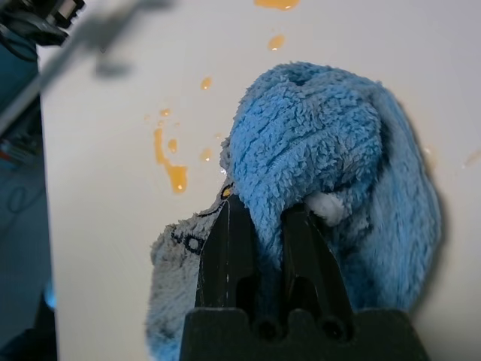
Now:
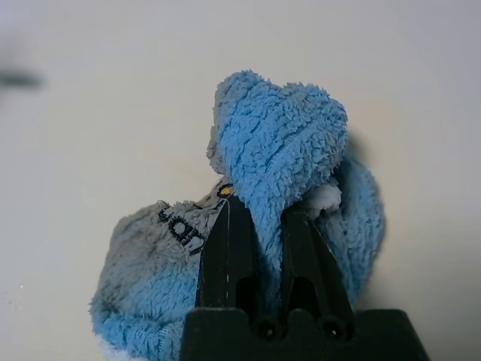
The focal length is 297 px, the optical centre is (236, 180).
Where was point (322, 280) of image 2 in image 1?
on the gripper
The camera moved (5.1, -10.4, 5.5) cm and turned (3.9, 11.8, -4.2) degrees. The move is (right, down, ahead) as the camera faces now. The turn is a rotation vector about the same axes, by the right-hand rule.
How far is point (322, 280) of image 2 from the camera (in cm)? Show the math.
In image 1: it moves with the camera, so can't triangulate
Depth ~ 8.0 cm
